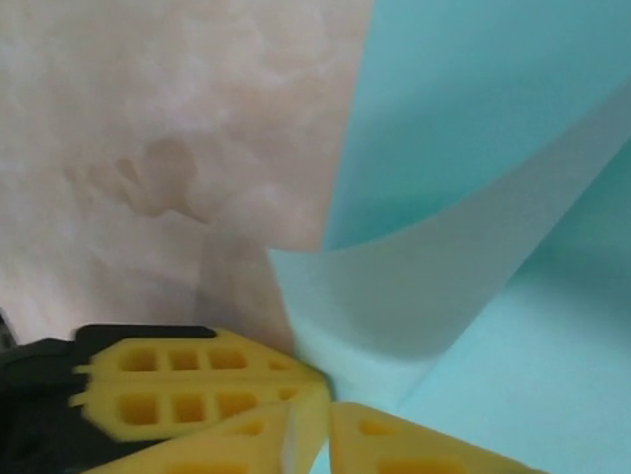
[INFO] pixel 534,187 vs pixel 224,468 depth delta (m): 0.035
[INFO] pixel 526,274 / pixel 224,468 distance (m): 0.074
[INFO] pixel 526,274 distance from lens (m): 0.112
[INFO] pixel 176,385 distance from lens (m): 0.131
